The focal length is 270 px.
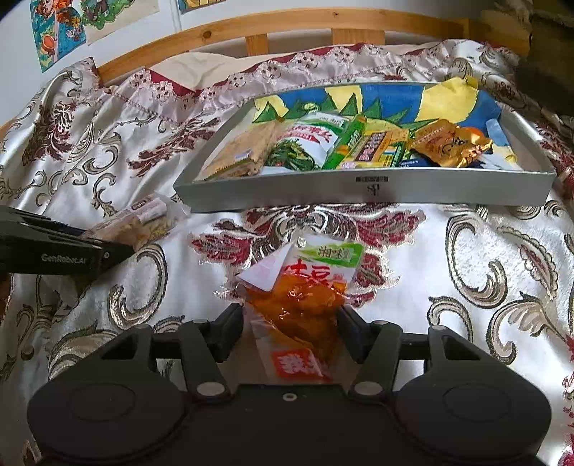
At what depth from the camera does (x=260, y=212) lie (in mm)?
229

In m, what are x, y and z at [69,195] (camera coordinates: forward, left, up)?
(0.261, 0.292, 0.069)

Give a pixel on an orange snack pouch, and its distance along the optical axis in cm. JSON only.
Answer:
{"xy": [305, 301], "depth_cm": 13.4}

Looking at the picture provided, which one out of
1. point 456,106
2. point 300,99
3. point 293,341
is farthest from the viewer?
point 300,99

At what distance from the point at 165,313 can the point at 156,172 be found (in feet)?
0.72

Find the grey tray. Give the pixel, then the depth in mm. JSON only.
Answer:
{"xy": [366, 195], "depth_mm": 198}

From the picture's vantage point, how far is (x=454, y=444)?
0.108 ft

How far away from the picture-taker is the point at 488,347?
0.403ft

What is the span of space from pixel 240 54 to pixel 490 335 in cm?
65.1

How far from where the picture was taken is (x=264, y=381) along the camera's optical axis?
0.12m

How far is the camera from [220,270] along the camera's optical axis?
0.19 m

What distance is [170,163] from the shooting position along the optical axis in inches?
12.74

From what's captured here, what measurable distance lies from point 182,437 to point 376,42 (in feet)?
2.21

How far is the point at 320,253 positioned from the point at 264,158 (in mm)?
121

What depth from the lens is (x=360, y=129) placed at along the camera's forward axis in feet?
0.90

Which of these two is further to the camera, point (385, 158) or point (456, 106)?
point (456, 106)

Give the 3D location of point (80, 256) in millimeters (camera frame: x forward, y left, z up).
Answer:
(127, 127, -5)

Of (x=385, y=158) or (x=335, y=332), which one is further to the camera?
(x=385, y=158)

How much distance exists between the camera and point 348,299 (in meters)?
0.17
